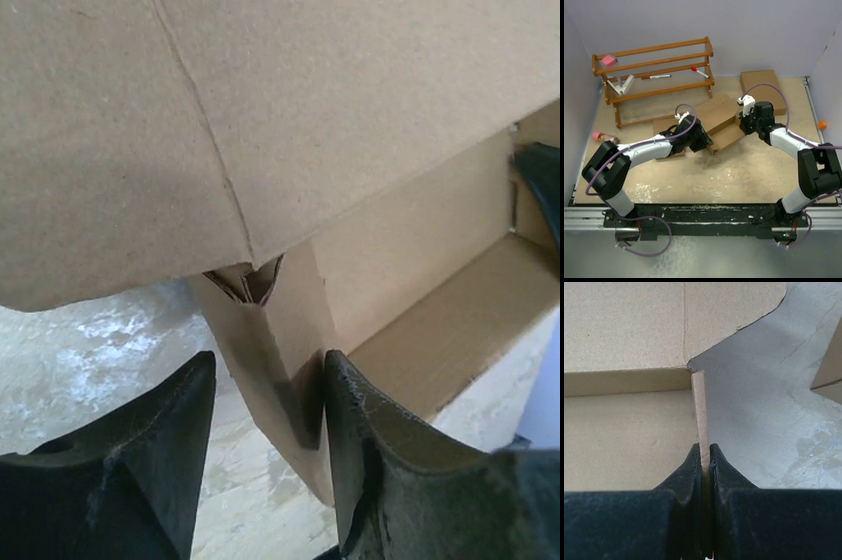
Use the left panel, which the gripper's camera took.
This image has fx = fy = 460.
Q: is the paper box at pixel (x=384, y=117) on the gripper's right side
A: Yes
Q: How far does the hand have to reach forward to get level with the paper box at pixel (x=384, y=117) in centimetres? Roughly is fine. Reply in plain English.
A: 2 centimeters ahead.
